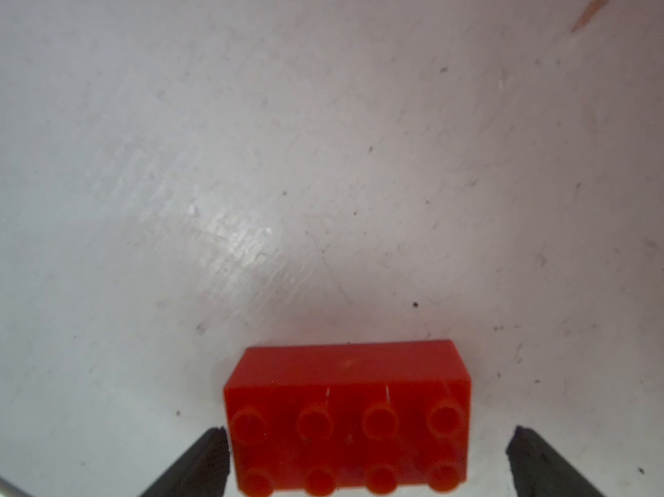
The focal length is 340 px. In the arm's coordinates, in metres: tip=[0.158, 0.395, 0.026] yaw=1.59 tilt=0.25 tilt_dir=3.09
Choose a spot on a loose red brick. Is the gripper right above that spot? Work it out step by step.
Loose red brick: at (346, 371)
Where the gripper would land: (373, 449)
Offset right in the picture ≈ -0.008 m
Offset up in the picture ≈ 0.021 m
Picture right, in the arm's axes = (cos(yaw), sin(yaw)) = (cos(1.59), sin(1.59)) = (-0.019, 1.000)
Picture up, in the arm's axes = (-sin(yaw), cos(yaw)) = (-1.000, -0.019)
Move = offset right * picture right + offset up * picture up = -0.008 * (-0.019, 1.000) + 0.021 * (-1.000, -0.019) = (-0.021, -0.008) m
Goal = tip + move = (0.158, 0.395) + (-0.021, -0.008) = (0.137, 0.387) m
Length of the move = sqrt((-0.021)^2 + (-0.008)^2) = 0.022 m
Lined up (within 0.02 m)? 0.022 >= 0.02, so no
